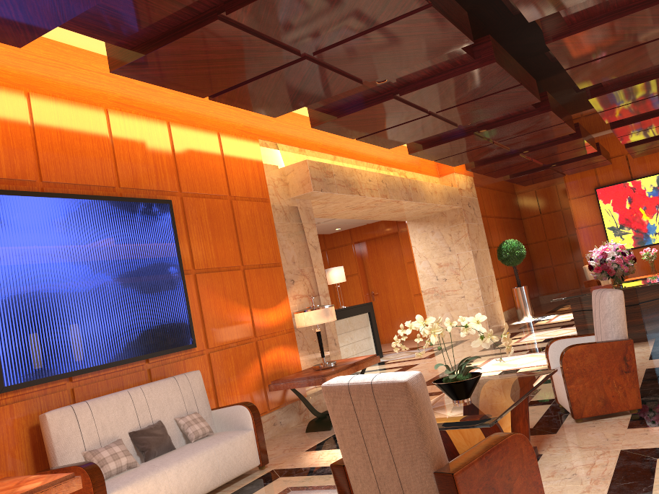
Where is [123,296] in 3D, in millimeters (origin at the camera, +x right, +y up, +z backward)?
(-1767, -425, -5509)

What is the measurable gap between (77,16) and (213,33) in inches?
34.5

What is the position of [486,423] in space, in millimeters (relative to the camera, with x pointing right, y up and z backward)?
(858, -963, -3500)

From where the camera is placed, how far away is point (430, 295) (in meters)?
13.9

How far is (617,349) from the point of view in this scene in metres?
4.97

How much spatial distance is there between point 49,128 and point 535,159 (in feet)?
32.1

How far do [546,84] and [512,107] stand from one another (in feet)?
9.74

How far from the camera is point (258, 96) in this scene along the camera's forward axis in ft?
19.2

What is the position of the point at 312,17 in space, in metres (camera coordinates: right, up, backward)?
(-0.12, 1.61, -4.46)

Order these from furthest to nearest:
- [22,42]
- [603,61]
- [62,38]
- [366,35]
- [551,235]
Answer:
[551,235]
[603,61]
[62,38]
[366,35]
[22,42]

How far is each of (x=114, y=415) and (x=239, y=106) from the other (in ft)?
9.67

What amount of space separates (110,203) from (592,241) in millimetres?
14145

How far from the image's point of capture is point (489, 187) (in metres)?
17.2

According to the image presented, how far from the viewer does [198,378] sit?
18.9ft

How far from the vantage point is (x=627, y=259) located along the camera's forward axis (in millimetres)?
8928

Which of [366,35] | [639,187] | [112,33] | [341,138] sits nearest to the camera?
[112,33]

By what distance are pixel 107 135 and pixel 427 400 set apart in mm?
4336

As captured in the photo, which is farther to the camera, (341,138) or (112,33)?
(341,138)

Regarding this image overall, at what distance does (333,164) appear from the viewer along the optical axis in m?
9.62

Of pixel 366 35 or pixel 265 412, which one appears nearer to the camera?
pixel 366 35

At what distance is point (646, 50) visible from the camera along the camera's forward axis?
678 cm

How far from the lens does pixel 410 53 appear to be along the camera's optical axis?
5522 millimetres

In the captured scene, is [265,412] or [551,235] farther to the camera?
[551,235]
